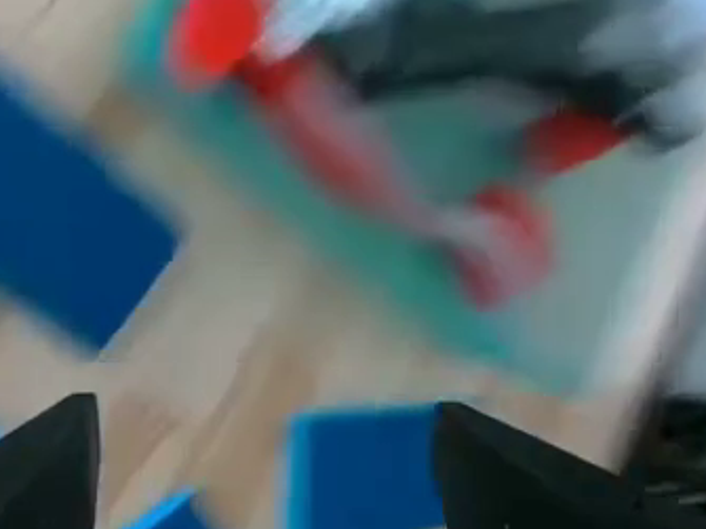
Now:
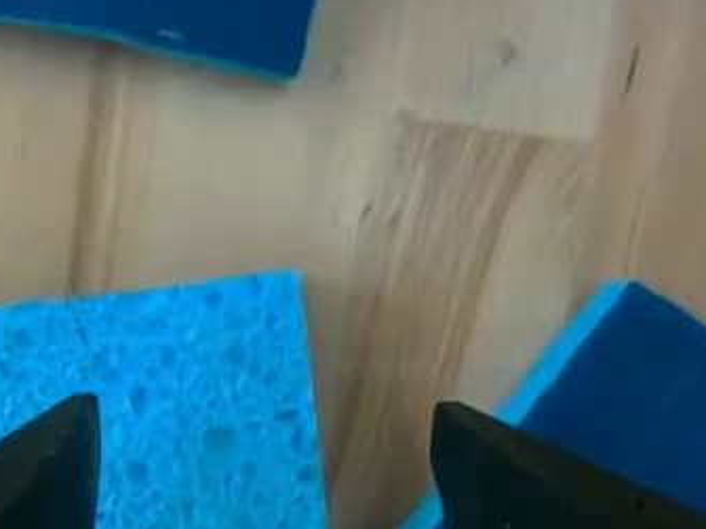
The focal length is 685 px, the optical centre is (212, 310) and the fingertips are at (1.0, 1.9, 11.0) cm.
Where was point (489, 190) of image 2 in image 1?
[156, 431]
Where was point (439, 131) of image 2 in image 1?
[147, 398]
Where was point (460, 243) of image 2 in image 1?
[135, 451]
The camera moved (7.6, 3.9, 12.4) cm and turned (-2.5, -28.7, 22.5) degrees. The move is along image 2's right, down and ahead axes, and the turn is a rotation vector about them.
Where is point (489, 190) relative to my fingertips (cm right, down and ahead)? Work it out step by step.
Same point in image 1: (156, 431)
Lens distortion: small
Without the rotation = (156, 431) rotated by (2.5, 28.7, -22.5) degrees = (560, 353)
Parallax in y = 353 − 190 = 163 px
Pixels from centre = 353 − 310 = 43 px
Depth = (focal length × move down − pixels from centre × move ahead) ÷ parallax = (685 × 3.9 − 43 × 12.4) ÷ 163 = (2671.5 − 533.2) ÷ 163 = 2138.3 ÷ 163 = 13.1 cm
Right of the camera = (x − centre x) × depth ÷ focal length = (489 − 212) × 13.1 ÷ 685 = 5.3 cm
Down from the camera = (y − centre y) × depth ÷ focal length = (190 − 310) × 13.1 ÷ 685 = -2.3 cm
Offset = (right, down, depth) − fingertips = (5.3, -2.3, 13.1) − (1.0, 1.9, 11.0) = (4.3, -4.2, 2.1) cm
If I closed now, would that point be between the fingertips? no
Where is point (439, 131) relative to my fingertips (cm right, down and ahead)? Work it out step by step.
Same point in image 1: (147, 398)
Lens distortion: small
Without the rotation = (147, 398) rotated by (2.5, 28.7, -22.5) degrees = (535, 323)
Parallax in y = 323 − 131 = 192 px
Pixels from centre = 323 − 310 = 13 px
Depth = (focal length × move down − pixels from centre × move ahead) ÷ parallax = (685 × 3.9 − 13 × 12.4) ÷ 192 = (2671.5 − 161.2) ÷ 192 = 2510.3 ÷ 192 = 13.1 cm
Right of the camera = (x − centre x) × depth ÷ focal length = (439 − 212) × 13.1 ÷ 685 = 4.3 cm
Down from the camera = (y − centre y) × depth ÷ focal length = (131 − 310) × 13.1 ÷ 685 = -3.4 cm
Offset = (right, down, depth) − fingertips = (4.3, -3.4, 13.1) − (1.0, 1.9, 11.0) = (3.3, -5.3, 2.1) cm
If I closed now, would that point be between the fingertips? no
